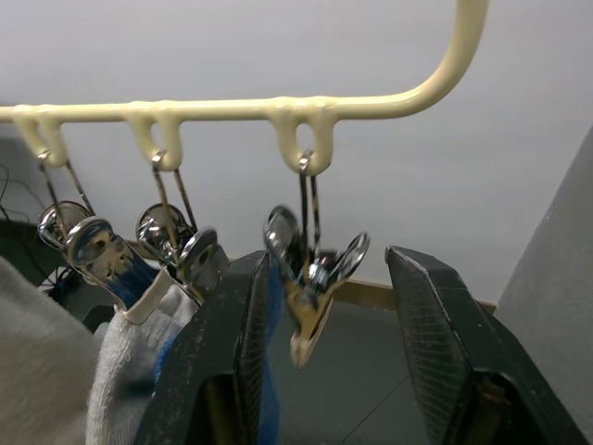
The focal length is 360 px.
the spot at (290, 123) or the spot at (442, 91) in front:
The spot at (442, 91)
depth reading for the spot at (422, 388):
7.9 cm
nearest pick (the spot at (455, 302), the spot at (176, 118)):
The spot at (455, 302)
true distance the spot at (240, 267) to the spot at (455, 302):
4.9 cm
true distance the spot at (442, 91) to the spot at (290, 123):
5.5 cm
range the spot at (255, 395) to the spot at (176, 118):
12.3 cm
